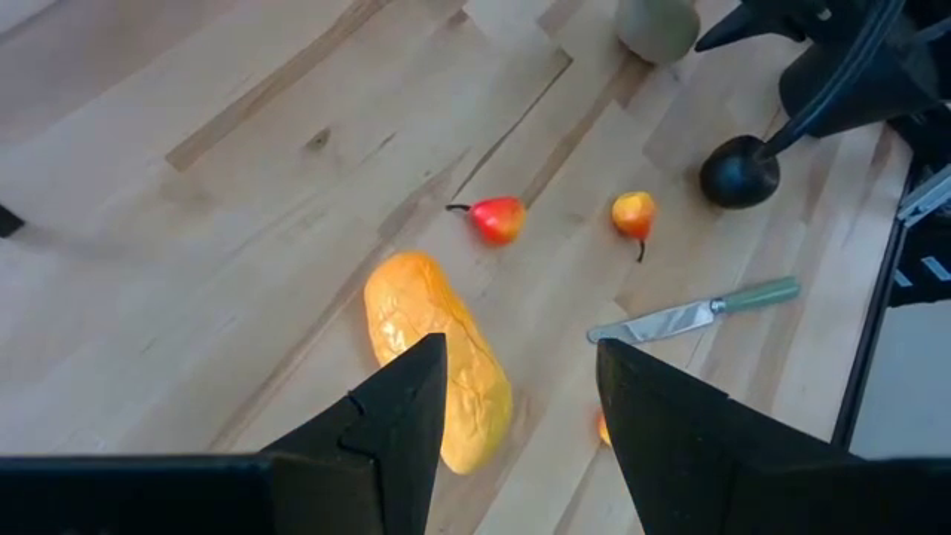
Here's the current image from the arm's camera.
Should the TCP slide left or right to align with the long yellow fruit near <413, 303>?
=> Left
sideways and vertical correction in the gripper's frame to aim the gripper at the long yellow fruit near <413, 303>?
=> Left by 4.3 centimetres, down by 4.1 centimetres
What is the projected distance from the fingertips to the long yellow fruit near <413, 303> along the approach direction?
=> Approx. 12.2 centimetres
